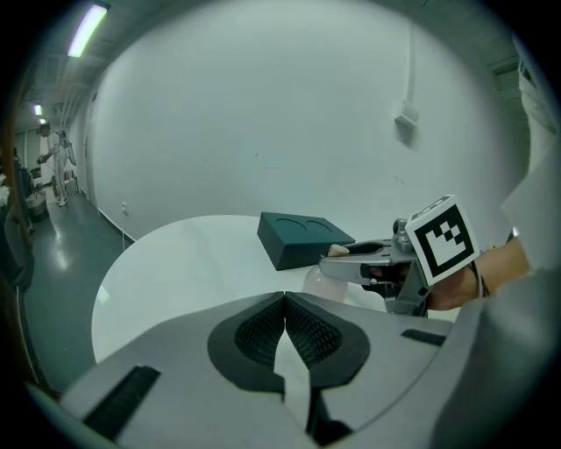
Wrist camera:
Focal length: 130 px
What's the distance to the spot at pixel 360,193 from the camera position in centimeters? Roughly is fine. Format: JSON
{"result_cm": 47}

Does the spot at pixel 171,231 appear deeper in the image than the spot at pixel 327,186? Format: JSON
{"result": false}

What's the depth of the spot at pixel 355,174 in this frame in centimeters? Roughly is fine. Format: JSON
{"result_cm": 45}

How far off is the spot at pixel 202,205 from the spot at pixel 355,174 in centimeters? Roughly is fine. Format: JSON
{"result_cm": 71}

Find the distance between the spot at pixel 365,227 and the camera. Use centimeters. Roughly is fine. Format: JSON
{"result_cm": 52}

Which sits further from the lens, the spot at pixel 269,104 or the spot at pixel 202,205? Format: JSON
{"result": "spot at pixel 202,205"}

